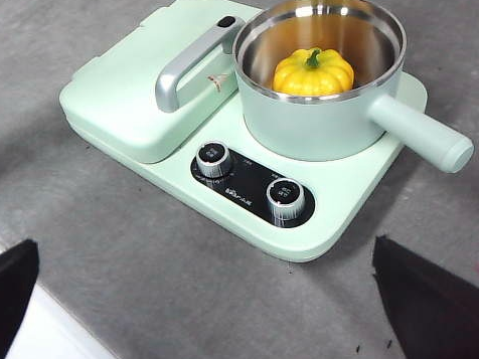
[request] Measure the sideways offset of the pumpkin from the jaws.
[reply] right: 11 cm
[request] How far should I advance the hand so its fingertips are level with the pumpkin?
[reply] about 34 cm
